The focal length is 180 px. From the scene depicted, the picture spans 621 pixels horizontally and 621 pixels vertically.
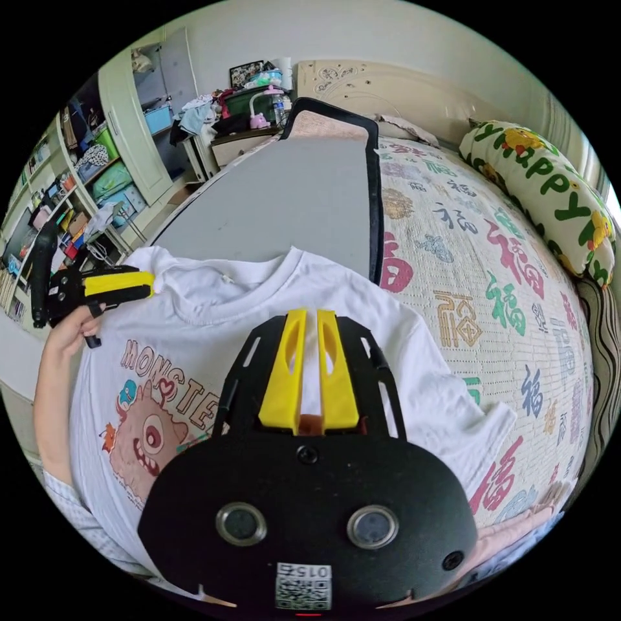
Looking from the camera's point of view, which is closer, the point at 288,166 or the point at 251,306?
the point at 251,306

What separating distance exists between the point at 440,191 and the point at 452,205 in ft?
0.328

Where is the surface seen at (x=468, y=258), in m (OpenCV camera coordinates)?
(0.356, -0.126, 0.308)

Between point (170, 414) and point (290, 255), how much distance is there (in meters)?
0.310

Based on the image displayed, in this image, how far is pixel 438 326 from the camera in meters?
0.249

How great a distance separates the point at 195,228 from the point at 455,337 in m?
0.621

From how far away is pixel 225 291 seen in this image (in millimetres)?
278

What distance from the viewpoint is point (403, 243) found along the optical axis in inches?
13.33

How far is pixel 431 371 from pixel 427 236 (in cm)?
30.5

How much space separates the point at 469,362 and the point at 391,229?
0.312m

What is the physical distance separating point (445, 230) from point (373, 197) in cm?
20.8

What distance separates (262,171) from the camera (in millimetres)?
549

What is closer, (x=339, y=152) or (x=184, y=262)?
(x=184, y=262)

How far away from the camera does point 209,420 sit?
18.9 centimetres

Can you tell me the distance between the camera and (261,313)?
25.5 cm

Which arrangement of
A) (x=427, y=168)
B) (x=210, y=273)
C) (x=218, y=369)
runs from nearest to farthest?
(x=218, y=369), (x=210, y=273), (x=427, y=168)

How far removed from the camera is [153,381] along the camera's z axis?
0.213m

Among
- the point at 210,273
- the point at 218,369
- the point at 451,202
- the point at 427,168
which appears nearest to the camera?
the point at 218,369

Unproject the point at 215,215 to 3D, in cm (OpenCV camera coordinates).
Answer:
(-25.7, -26.7, 41.2)

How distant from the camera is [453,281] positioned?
0.937ft

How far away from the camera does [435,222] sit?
370 millimetres

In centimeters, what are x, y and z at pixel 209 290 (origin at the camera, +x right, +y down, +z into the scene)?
(-17.3, -4.2, 28.3)
